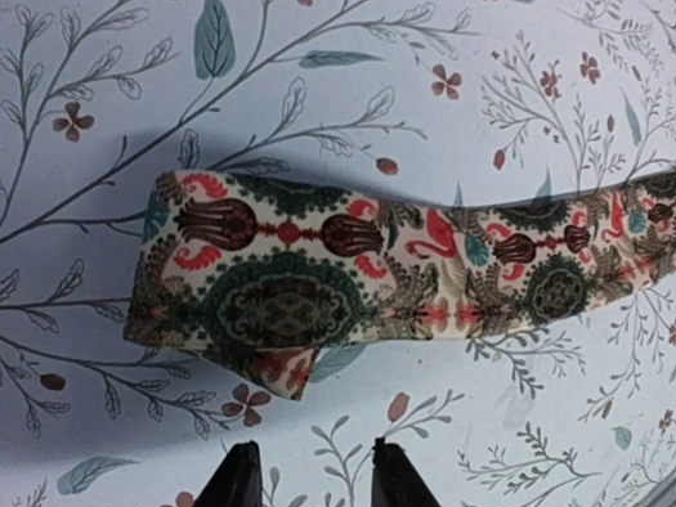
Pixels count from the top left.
The range offset of the spot at pixel 291,46 beyond the spot at pixel 58,173 is 2.2 centimeters.
Seen from the camera, the spot at pixel 453,444 lies at a depth of 16.1 centimeters.
The depth of the spot at pixel 577,292 is 16.8 centimeters.
Along the camera's viewing axis, the spot at pixel 260,101 is 12.9 centimeters out.
The spot at pixel 318,82 appears at a camera distance of 13.5 centimeters.
